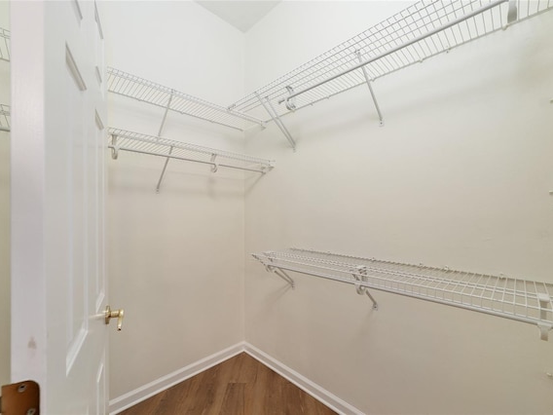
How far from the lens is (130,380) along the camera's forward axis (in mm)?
1431

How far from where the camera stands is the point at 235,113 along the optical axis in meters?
1.65

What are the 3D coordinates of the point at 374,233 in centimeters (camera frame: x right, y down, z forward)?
(52, 14, 126)

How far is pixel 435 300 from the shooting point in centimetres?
79

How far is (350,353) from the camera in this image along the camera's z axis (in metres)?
1.36

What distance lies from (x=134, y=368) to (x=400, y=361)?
1.52 meters

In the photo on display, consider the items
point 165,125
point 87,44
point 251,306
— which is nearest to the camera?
point 87,44

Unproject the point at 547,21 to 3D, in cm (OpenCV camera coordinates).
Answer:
(95, -65, 83)

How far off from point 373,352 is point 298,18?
6.97 ft

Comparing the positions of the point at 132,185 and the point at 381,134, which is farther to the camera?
the point at 132,185

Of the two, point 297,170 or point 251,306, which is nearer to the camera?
point 297,170

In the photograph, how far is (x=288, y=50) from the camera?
1680 millimetres

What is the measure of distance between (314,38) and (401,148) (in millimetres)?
945

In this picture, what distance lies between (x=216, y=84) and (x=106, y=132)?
1.15m

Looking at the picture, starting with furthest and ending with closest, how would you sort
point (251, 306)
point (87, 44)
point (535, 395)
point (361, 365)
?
point (251, 306), point (361, 365), point (535, 395), point (87, 44)

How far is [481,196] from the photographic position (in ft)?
3.14

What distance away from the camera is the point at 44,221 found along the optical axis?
315mm

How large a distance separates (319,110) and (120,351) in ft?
6.18

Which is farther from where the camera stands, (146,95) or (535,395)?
(146,95)

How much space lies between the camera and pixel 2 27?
0.50m

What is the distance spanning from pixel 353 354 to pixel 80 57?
1.67 m

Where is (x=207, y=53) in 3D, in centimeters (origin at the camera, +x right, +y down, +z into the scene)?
(-52, -117, 180)

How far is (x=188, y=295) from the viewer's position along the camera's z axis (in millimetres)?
1687
